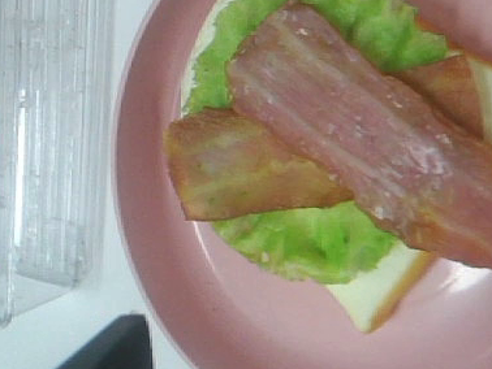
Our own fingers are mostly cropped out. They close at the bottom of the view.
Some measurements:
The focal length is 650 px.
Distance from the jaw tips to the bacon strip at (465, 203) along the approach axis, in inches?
Roughly 3.6 in ahead of the tips.
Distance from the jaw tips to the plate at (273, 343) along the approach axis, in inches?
Roughly 5.4 in ahead of the tips.
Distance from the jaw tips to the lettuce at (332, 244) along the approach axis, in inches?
Roughly 4.5 in ahead of the tips.
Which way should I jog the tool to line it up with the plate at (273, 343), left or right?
My answer: left.
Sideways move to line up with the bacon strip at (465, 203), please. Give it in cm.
Should be 4.9 cm right.
